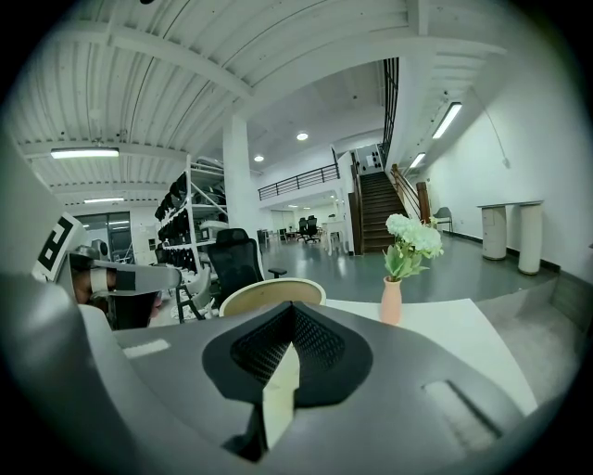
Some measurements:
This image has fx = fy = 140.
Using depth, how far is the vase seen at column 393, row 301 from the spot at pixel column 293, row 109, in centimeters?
468.5 centimeters
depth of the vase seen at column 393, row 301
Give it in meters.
0.292 meters
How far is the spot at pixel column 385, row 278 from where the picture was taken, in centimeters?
32.3 centimeters
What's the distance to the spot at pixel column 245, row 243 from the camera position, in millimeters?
1407 millimeters
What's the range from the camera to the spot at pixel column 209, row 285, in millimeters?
1063 millimeters
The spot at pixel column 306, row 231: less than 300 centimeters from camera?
No
